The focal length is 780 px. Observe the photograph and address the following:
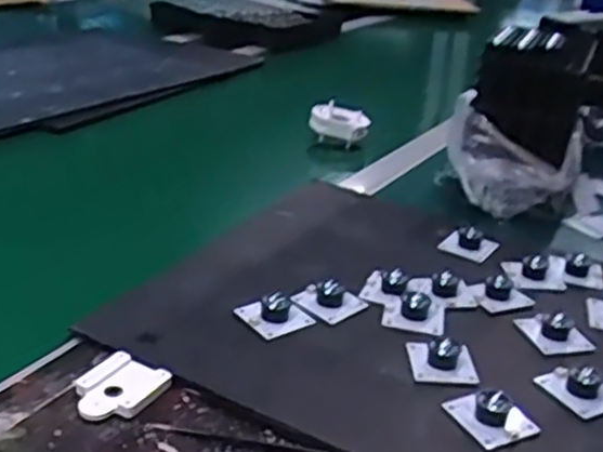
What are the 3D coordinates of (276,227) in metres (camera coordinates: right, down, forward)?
(-0.022, 0.001, 0.698)

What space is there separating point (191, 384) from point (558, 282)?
33.3 cm

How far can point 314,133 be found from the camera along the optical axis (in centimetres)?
96.0

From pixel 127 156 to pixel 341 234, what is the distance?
1.160 feet

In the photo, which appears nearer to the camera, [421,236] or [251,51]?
[421,236]

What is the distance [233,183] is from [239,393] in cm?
51.5

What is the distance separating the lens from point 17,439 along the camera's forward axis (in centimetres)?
43.6

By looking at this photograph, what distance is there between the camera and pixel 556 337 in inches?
22.39

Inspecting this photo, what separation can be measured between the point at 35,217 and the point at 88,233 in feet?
0.222

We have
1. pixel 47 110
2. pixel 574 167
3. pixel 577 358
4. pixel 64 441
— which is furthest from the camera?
pixel 47 110

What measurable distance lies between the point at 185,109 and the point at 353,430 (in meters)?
0.569

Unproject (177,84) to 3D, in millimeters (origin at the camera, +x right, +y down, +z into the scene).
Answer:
(-173, -197, 1081)

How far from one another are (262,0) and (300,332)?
3.734ft

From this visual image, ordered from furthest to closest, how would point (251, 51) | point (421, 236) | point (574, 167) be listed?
point (251, 51) → point (574, 167) → point (421, 236)

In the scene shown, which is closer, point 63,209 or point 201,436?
point 201,436

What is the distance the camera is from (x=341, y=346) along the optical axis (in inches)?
21.35

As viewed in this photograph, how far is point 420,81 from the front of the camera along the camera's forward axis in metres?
2.896

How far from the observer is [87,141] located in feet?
3.066

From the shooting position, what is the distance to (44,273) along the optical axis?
3.275 feet

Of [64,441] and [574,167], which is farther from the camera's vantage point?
[574,167]

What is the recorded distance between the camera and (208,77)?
3.642 feet

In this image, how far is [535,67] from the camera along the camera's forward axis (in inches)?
30.09

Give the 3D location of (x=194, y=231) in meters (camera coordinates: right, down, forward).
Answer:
(-0.137, 0.008, 0.990)
